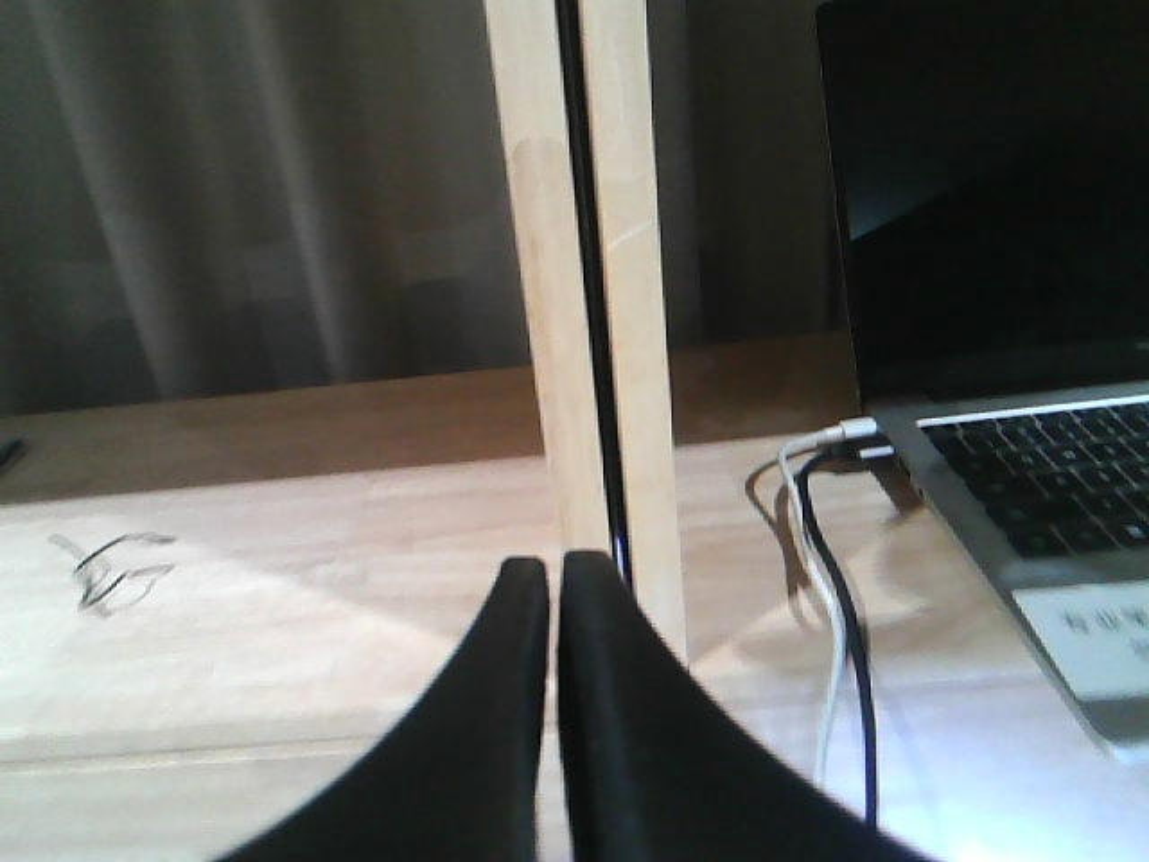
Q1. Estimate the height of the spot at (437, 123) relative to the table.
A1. Relative to the table, the height of the spot at (437, 123) is 14.9 cm.

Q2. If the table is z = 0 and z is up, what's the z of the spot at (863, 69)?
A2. The spot at (863, 69) is 17.3 cm above the table.

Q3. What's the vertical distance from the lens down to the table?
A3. The camera is 24.5 cm above the table.

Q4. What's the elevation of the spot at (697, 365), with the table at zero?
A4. Relative to the table, the height of the spot at (697, 365) is 0.0 cm.

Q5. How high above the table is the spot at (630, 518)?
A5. The spot at (630, 518) is 7.0 cm above the table.

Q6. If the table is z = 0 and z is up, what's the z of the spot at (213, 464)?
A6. The spot at (213, 464) is 0.0 cm above the table.

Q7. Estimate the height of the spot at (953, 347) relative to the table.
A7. The spot at (953, 347) is 3.6 cm above the table.

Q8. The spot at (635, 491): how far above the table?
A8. Relative to the table, the height of the spot at (635, 491) is 8.1 cm.

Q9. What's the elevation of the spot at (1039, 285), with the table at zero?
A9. The spot at (1039, 285) is 6.2 cm above the table.

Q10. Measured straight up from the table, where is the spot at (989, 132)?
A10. Relative to the table, the height of the spot at (989, 132) is 13.7 cm.

